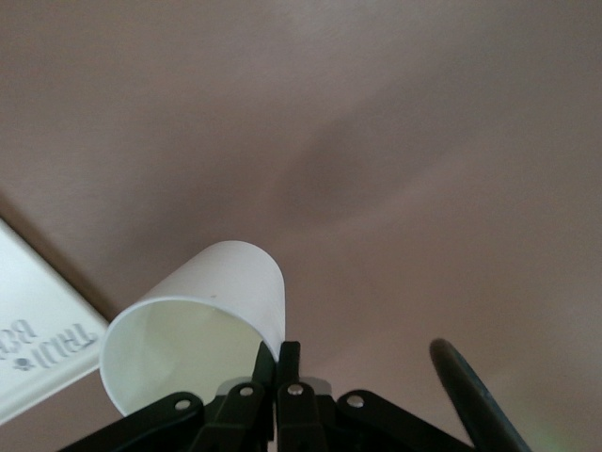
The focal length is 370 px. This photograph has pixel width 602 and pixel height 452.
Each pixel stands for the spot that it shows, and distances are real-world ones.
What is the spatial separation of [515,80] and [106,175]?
320mm

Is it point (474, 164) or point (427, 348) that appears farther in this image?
point (427, 348)

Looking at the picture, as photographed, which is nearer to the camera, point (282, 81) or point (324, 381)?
point (282, 81)

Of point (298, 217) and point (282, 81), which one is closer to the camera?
point (282, 81)

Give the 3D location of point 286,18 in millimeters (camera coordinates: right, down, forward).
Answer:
(-11, -143, 247)

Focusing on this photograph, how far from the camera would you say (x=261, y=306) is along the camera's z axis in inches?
6.03

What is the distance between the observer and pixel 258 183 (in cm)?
28.8

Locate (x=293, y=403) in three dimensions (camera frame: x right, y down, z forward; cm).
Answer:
(-0.3, 5.3, 11.0)

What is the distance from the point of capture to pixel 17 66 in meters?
0.245

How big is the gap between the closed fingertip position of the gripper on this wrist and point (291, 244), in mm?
153

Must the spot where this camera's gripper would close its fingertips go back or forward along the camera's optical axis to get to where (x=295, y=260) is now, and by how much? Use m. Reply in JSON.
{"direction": "forward", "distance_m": 0.151}

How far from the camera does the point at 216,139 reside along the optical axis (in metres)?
0.273

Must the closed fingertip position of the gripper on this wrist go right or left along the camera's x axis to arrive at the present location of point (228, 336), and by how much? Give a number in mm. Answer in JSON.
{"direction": "left", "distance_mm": 33}

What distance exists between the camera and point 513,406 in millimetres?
405

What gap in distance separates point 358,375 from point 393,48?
11.79 inches

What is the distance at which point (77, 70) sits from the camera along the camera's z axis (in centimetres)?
24.8

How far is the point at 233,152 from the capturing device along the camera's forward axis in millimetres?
277

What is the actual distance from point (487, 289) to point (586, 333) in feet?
0.436

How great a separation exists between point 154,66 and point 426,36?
19.3 centimetres

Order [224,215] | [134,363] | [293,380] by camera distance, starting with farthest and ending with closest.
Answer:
[224,215] → [134,363] → [293,380]

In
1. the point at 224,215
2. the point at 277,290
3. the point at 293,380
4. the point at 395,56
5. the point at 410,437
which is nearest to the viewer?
the point at 410,437

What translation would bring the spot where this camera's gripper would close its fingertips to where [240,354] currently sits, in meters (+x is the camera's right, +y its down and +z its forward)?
(-0.024, 0.010, 0.036)

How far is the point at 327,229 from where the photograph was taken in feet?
1.007

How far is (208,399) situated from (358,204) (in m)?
0.187

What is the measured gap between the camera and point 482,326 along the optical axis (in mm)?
358

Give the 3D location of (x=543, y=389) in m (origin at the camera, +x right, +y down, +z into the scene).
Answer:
(0.265, 0.179, 0.398)

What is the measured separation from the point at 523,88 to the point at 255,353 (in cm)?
27.3
